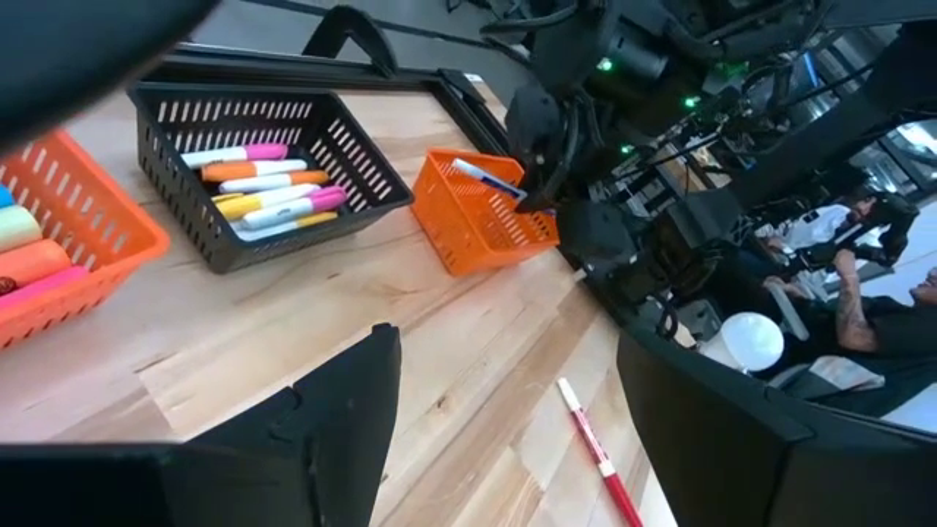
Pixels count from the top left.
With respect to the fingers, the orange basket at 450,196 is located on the left.
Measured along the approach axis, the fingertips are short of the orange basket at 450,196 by 304 mm.
